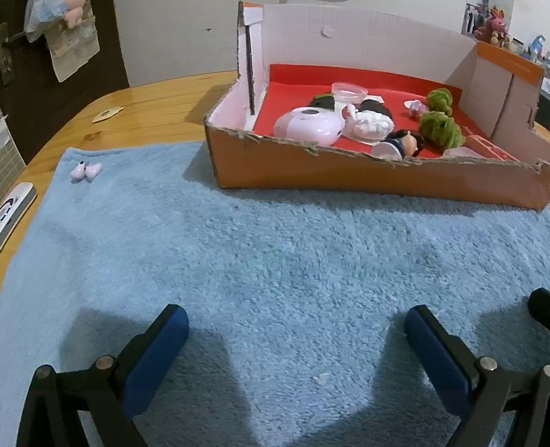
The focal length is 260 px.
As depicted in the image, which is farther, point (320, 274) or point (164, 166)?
point (164, 166)

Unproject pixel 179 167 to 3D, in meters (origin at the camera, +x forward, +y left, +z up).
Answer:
(0.186, 0.072, 0.043)

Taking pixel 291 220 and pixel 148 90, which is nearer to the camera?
pixel 291 220

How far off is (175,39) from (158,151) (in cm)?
125.8

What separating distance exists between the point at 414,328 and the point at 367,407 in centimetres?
3.8

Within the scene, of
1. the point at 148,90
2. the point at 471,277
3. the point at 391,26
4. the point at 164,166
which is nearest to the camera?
the point at 471,277

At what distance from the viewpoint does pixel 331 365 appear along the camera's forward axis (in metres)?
0.09

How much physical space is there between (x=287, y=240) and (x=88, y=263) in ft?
0.41

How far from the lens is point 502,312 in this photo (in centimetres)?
9.5

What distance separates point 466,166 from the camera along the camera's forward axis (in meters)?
0.11

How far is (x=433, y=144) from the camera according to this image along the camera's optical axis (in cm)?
19.6

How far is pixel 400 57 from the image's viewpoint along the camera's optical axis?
0.25 m

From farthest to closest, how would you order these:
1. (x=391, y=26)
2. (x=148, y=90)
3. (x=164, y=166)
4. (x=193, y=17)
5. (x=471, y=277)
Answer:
(x=193, y=17), (x=148, y=90), (x=391, y=26), (x=164, y=166), (x=471, y=277)

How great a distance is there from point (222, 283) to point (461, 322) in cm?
12.0

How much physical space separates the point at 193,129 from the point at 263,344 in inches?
8.38

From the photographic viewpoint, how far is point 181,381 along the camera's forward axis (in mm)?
91

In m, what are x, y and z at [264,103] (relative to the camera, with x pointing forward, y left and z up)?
(0.257, 0.013, 0.127)

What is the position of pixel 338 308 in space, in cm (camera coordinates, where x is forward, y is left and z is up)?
(11.0, -2.8, -3.8)

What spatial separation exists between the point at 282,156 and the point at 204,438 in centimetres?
13.5

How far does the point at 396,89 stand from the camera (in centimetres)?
27.4

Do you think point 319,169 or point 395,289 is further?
point 319,169

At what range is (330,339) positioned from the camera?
10.1 centimetres

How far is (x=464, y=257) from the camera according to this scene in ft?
0.40
